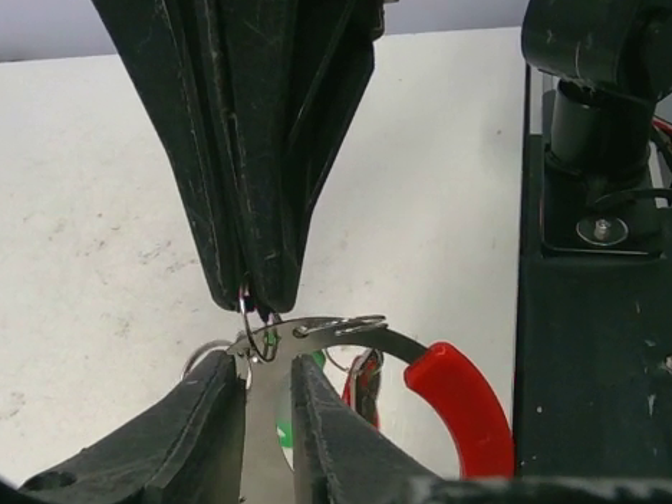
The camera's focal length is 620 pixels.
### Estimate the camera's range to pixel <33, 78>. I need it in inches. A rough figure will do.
Looks like 30 inches.

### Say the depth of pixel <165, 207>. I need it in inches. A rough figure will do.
20 inches from the camera.

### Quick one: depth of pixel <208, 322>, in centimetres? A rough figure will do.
Around 41 centimetres.

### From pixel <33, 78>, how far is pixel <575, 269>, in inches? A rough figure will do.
About 27 inches, straight-line.

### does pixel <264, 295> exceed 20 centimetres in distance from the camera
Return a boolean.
false

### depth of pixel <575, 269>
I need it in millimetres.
Pixel <575, 269> sits about 402 millimetres away.

